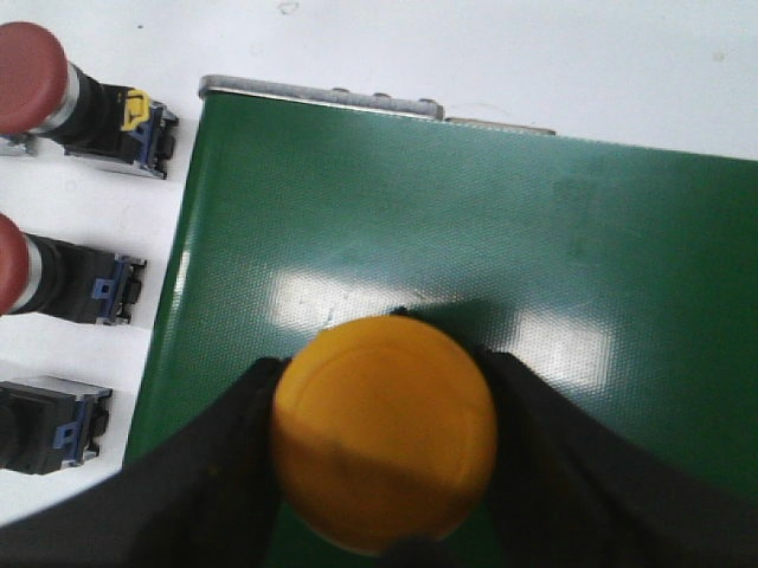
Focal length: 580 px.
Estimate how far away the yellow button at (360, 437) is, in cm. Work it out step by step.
Actual size ~ 3.8 cm
Endpoints: (274, 458), (493, 406)
Size in the image = sqrt((493 - 274)**2 + (458 - 406)**2) = 225 px
Depth = focal length * actual size / size in the image = 580 * 3.8 / 225 = 9.8 cm
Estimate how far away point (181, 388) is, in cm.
17.5
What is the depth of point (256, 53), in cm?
26.1
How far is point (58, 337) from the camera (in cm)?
25.6
